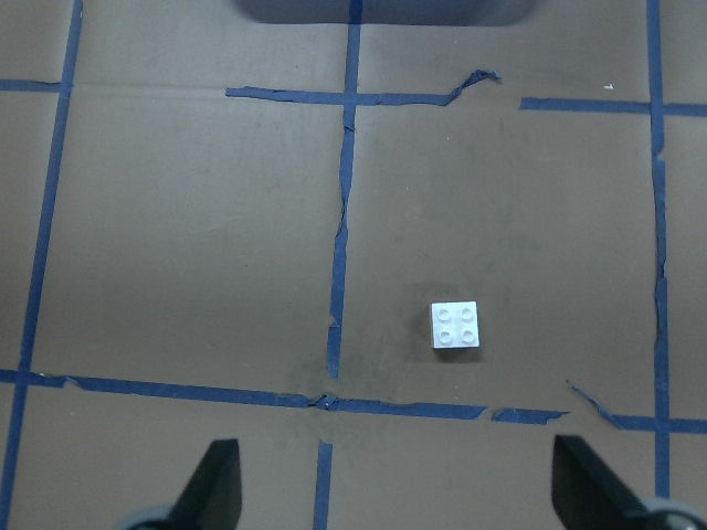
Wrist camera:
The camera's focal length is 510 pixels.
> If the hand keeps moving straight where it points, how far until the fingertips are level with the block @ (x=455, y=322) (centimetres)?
20.4 centimetres or so.
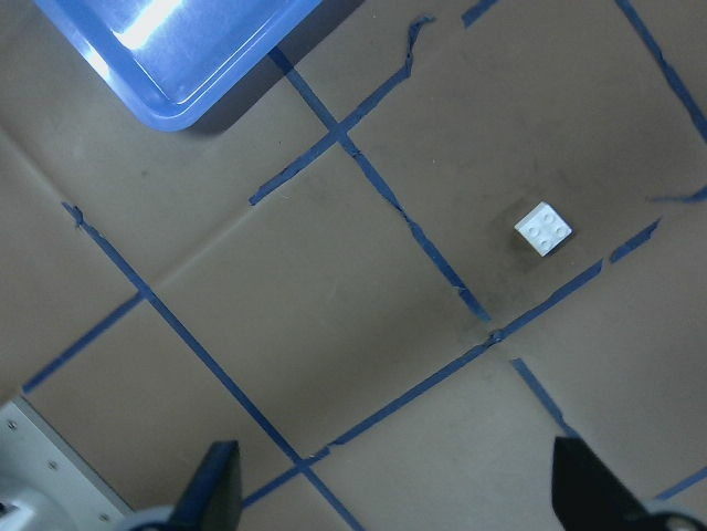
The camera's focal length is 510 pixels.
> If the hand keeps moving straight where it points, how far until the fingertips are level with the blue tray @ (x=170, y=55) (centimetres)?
30.5 centimetres or so.
